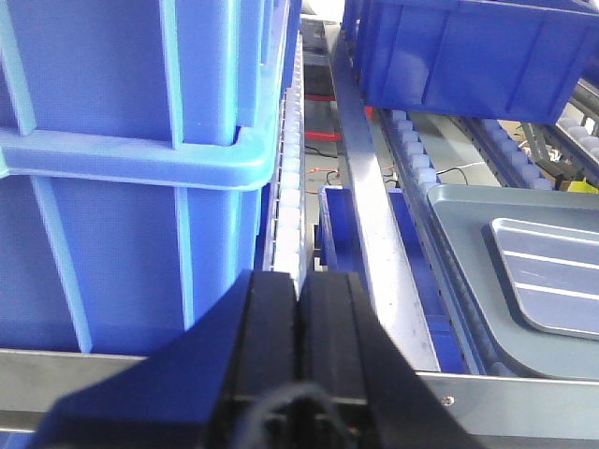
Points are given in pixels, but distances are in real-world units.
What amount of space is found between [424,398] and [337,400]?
0.01 m

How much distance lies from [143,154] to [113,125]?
1.8cm

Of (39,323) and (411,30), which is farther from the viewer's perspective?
(411,30)

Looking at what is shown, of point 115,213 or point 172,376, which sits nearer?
point 172,376

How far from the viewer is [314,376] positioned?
76 mm

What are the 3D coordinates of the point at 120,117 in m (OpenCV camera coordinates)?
(-0.074, -0.038, 0.203)

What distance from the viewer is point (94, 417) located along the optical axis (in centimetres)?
5.6

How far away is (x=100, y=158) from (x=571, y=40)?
2.200ft

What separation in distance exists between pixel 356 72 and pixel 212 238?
1.991ft

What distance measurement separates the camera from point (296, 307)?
10.0cm

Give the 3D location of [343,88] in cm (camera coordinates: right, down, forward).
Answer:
(8.8, -18.5, 74.2)

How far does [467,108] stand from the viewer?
72.8cm

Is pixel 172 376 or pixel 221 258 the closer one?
pixel 172 376

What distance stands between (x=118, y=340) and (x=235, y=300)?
0.25 meters

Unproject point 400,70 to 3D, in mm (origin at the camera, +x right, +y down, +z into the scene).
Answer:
(164, -197, 684)

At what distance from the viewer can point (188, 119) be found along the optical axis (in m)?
0.21

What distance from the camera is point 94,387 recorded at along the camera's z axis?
0.06m

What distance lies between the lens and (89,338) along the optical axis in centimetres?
29.3

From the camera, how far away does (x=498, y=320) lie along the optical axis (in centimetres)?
35.8

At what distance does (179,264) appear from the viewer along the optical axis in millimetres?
251

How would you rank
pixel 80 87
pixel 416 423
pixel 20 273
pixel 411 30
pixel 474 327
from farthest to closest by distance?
pixel 411 30 → pixel 474 327 → pixel 20 273 → pixel 80 87 → pixel 416 423

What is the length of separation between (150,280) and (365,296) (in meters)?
0.19

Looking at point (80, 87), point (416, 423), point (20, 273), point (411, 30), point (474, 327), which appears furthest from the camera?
point (411, 30)
